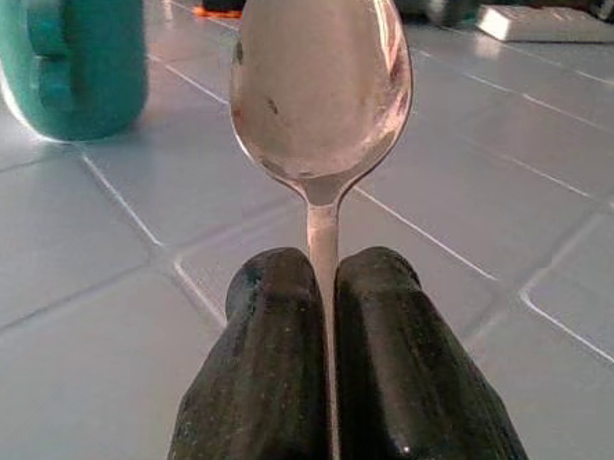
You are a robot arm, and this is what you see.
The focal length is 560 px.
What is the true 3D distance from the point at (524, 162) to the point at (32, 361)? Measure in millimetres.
approx. 275 mm
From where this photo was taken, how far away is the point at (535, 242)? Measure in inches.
approx. 10.0 in
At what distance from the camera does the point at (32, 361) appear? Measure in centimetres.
approx. 16.6 cm
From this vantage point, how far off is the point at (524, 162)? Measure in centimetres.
approx. 32.6 cm
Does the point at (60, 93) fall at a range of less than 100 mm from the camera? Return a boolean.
false
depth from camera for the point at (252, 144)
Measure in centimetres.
approx. 13.0 cm
